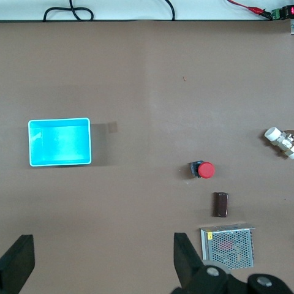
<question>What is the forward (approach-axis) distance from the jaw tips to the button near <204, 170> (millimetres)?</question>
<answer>386</answer>
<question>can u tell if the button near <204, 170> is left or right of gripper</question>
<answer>right</answer>
